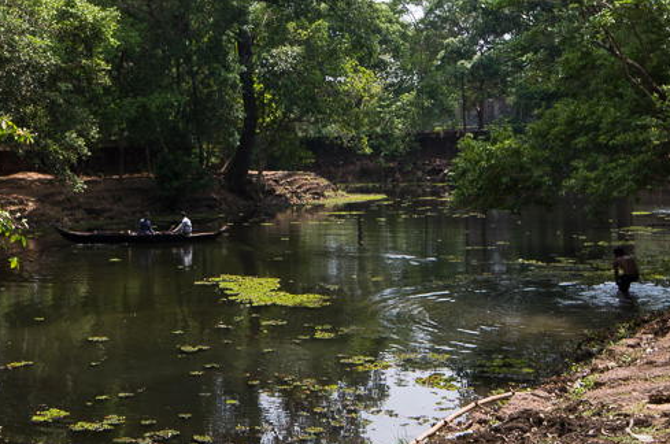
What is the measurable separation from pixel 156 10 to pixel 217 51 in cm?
283

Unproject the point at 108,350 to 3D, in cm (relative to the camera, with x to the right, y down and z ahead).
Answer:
(-319, 181, 1062)

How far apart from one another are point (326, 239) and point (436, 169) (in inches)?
1016

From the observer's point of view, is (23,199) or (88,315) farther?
(23,199)

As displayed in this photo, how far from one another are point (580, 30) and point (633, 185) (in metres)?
2.84

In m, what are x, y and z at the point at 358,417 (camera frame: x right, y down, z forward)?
(0.21, 1.99, 8.11)

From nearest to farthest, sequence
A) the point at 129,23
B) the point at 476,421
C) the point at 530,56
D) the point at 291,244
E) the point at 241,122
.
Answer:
the point at 476,421, the point at 530,56, the point at 291,244, the point at 129,23, the point at 241,122

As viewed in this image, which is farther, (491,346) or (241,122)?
(241,122)

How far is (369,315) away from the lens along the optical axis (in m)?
12.9

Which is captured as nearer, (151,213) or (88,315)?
(88,315)

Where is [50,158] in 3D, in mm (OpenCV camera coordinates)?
(-8704, -1929, 22401)

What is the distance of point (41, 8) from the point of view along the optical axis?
20208 mm

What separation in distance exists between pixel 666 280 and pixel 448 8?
125 feet

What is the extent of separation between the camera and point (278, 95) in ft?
102

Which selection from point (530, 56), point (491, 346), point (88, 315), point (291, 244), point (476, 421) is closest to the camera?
point (476, 421)

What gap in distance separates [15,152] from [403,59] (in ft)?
108

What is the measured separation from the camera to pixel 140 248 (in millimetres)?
21073

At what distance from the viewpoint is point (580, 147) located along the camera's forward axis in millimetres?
14473

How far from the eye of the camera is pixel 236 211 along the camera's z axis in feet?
104

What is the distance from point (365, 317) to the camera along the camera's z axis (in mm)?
12787

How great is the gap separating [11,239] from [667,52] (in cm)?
1062

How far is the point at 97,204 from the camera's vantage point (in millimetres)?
28117

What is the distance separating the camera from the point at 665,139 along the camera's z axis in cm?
1239
